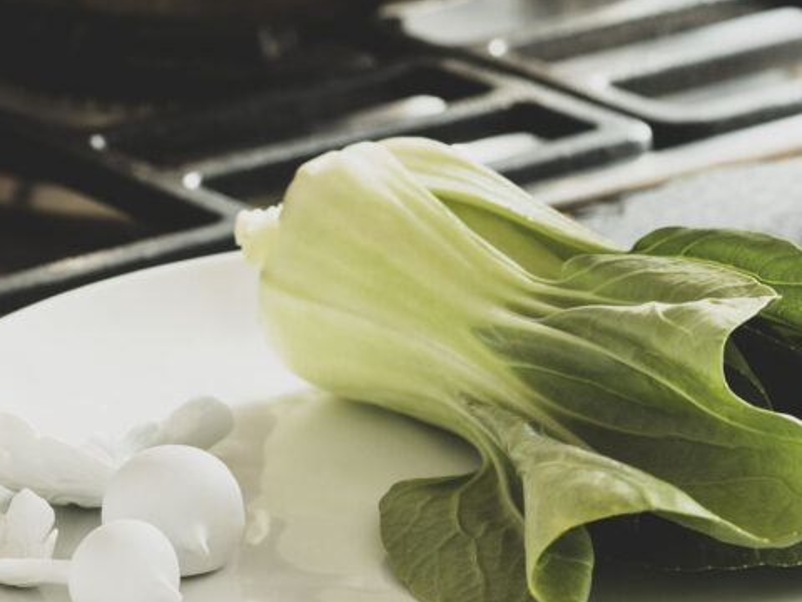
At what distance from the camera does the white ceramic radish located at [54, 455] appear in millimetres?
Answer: approx. 779 millimetres
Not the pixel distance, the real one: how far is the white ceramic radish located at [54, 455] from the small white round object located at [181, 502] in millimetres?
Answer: approx. 40 millimetres
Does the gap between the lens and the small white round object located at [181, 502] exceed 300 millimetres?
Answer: yes
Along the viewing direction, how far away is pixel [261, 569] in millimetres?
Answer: approx. 769 millimetres
